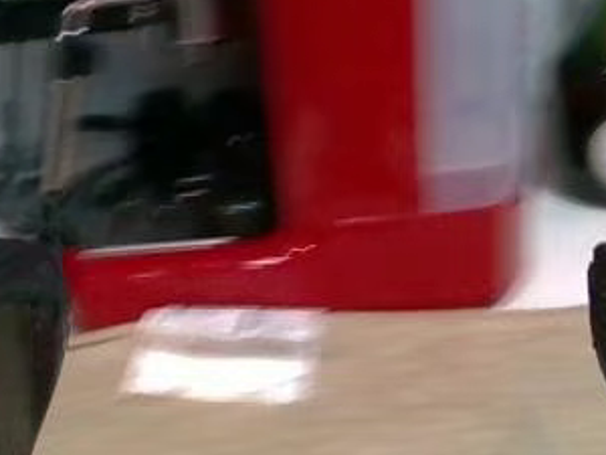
farther from viewpoint the point at column 368, row 49 vs the point at column 7, row 170: the point at column 7, row 170
farther from viewpoint the point at column 89, row 314 vs the point at column 536, row 247: the point at column 536, row 247
Euclidean distance the point at column 435, row 176 to the point at column 89, row 314: 17.5 centimetres
estimated 3D distance, the point at column 67, row 124 to the point at column 7, row 170: 4.6 centimetres
